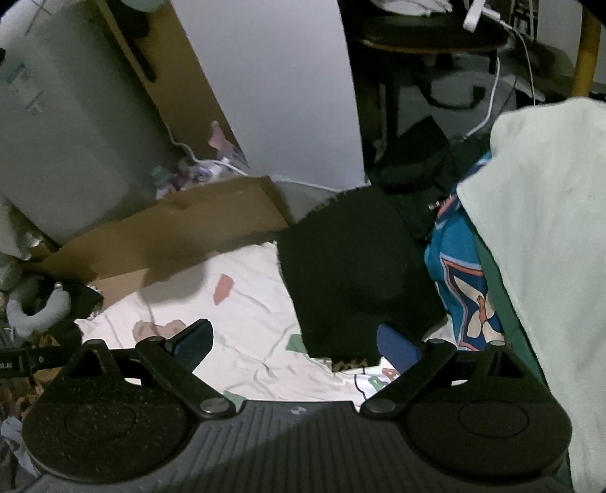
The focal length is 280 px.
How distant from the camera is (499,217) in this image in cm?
24.8

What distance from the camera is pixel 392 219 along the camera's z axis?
570 millimetres

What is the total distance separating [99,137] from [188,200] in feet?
0.944

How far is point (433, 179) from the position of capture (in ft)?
1.954

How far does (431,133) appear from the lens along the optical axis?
25.44 inches

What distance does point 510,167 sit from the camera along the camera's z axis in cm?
22.2

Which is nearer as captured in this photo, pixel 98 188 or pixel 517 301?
pixel 517 301

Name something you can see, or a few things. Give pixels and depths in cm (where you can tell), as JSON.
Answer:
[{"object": "folded dark garment", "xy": [360, 273], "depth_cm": 53.0}, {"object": "blue patterned cloth", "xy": [462, 288], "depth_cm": 37.3}, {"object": "flattened cardboard box", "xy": [178, 235], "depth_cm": 68.3}, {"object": "pale green garment", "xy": [549, 243]}, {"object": "white sheet", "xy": [242, 322], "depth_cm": 62.5}]

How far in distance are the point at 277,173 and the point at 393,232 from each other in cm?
27.2

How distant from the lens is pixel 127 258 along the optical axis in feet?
2.489

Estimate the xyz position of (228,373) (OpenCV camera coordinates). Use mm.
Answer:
(-154, 254, 568)

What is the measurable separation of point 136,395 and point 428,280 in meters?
0.547

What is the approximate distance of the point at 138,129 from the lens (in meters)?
0.647

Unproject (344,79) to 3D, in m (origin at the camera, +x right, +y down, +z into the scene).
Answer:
(0.079, -0.317, 0.434)

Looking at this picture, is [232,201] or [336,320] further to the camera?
[232,201]

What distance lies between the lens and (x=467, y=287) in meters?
0.359

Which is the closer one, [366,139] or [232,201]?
[232,201]

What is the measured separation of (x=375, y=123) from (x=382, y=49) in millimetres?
290
